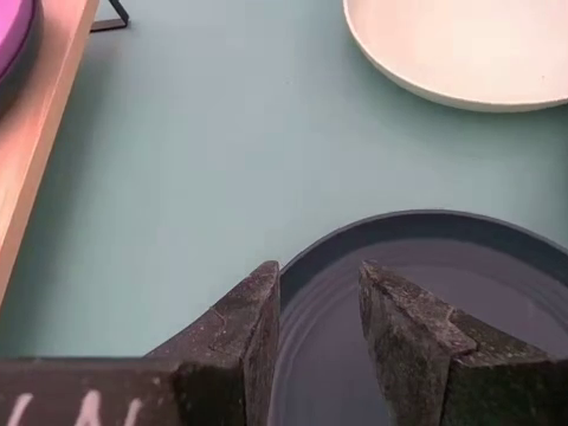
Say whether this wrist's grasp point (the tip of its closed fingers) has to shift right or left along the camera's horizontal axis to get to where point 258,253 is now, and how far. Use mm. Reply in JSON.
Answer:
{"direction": "left", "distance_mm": 26}

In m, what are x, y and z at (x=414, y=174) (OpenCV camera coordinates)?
(0.080, -0.024, 0.235)

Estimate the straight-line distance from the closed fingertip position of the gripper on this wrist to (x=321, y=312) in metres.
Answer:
0.102

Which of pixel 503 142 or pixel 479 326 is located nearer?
pixel 479 326

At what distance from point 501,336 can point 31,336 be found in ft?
0.849

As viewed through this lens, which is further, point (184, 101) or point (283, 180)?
point (184, 101)

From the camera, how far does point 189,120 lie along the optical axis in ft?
0.925

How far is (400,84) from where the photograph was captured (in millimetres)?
238

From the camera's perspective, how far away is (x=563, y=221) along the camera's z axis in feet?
0.683

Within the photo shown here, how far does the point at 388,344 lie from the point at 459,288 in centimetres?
13.5

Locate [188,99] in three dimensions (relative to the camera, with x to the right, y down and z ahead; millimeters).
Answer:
(-72, -85, 290)

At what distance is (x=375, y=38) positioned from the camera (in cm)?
26.7

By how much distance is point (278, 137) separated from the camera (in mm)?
263

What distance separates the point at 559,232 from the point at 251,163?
18.5 cm

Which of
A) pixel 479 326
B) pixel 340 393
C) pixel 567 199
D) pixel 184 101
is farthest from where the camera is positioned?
pixel 184 101

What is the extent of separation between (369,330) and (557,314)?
0.460 ft

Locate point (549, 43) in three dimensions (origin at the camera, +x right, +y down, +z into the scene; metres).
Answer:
(0.176, -0.113, 0.251)

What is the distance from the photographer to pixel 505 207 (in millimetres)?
217

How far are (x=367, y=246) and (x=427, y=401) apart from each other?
145mm

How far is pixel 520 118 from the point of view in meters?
0.239

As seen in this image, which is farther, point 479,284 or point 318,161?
point 318,161

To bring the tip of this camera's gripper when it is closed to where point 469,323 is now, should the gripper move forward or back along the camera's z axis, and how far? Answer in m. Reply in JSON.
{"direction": "back", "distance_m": 0.041}

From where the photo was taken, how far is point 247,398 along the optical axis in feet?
0.220

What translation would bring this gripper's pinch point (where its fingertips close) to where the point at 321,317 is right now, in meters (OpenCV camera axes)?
(0.009, 0.036, 0.095)

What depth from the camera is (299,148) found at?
0.256m

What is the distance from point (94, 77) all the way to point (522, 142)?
322 mm

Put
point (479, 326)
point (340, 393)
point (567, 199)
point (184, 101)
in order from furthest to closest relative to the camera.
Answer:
point (184, 101), point (567, 199), point (340, 393), point (479, 326)
